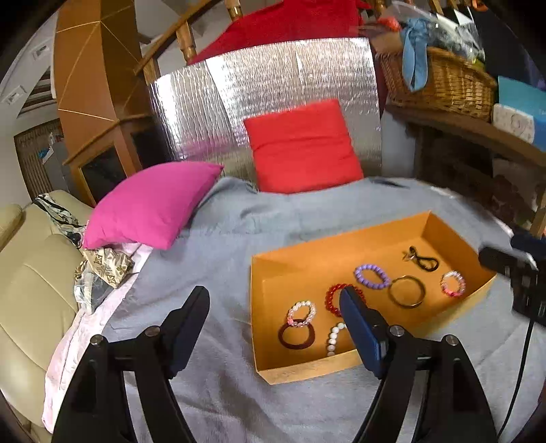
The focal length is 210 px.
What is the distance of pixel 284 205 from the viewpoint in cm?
58.2

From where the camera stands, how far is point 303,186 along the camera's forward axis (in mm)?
703

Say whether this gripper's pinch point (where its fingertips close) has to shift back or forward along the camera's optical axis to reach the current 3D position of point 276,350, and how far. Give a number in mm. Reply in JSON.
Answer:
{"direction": "forward", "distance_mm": 124}

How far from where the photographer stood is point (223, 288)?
379 mm

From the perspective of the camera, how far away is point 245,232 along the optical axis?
19.89 inches

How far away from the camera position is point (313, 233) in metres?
0.456

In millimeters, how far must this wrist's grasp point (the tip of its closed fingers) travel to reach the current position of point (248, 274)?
274

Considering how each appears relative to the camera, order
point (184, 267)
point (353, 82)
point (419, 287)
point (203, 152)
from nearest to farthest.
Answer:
point (419, 287), point (184, 267), point (353, 82), point (203, 152)

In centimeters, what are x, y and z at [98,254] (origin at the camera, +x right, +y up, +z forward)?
(-53.9, -6.2, 47.6)

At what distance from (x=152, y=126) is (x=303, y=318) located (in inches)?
38.88

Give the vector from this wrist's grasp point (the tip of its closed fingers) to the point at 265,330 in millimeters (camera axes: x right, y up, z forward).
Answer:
(-11, -105, 152)

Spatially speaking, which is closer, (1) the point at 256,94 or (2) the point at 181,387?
(2) the point at 181,387

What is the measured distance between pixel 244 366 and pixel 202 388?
0.073 metres

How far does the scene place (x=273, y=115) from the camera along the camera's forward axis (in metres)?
0.757

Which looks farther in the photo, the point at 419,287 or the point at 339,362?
the point at 419,287

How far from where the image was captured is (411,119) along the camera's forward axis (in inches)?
24.30

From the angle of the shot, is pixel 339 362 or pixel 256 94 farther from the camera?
pixel 256 94

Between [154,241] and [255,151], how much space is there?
0.555 metres

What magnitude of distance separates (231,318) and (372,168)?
935 mm

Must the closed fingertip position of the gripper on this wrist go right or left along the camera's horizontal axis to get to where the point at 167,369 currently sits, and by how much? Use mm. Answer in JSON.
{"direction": "left", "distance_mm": 38}

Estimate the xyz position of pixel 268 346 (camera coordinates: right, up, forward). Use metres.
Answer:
(-0.006, -0.155, 0.260)

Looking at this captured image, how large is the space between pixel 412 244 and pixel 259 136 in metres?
0.675

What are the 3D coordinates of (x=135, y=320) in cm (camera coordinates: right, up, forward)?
(-28.1, -17.7, 33.4)

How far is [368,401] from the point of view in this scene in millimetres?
168

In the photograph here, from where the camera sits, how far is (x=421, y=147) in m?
0.793

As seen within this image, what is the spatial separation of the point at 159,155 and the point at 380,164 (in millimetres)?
1074

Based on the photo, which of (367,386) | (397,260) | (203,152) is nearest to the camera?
(367,386)
